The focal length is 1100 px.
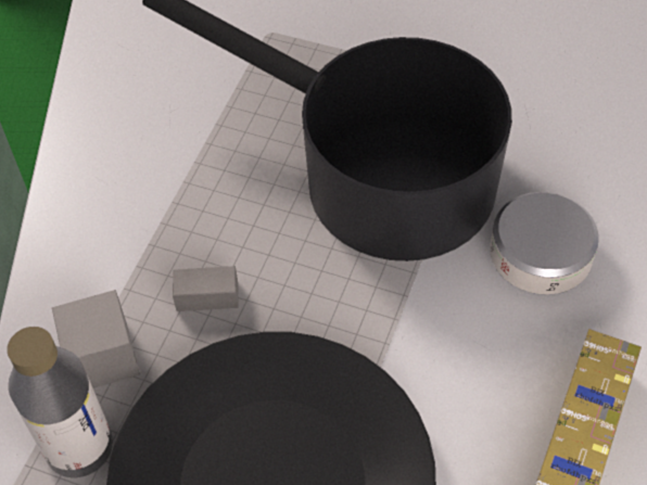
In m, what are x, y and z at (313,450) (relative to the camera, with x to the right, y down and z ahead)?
(-0.008, 0.156, 0.820)

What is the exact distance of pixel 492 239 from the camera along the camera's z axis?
35.62 inches

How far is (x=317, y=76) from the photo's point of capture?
91.6 cm

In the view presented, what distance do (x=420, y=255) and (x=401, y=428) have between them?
6.44 inches

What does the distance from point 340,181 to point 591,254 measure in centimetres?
21.0

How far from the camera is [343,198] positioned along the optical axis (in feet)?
2.88

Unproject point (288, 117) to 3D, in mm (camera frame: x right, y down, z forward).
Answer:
(-33, -116, 1016)

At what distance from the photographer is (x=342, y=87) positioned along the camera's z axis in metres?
0.96

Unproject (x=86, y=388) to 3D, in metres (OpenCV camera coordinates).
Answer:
(-0.163, 0.101, 0.750)

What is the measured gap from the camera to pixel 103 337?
2.711 feet

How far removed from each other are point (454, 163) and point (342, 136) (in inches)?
4.11

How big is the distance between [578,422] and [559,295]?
142mm

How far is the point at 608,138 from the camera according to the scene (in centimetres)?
99.4

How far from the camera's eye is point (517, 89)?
1031mm

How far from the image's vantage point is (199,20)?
0.93 m

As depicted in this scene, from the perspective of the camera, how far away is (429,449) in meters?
0.80
